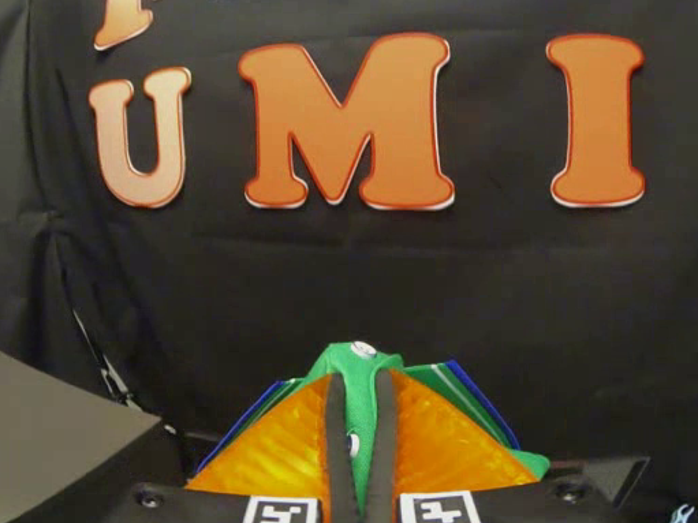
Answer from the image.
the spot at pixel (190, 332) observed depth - 989 millimetres.
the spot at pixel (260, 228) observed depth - 826 millimetres.
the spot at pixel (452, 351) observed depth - 777 millimetres.
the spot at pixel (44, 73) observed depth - 929 millimetres.
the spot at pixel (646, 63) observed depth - 551 millimetres.
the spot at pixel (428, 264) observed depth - 743 millimetres.
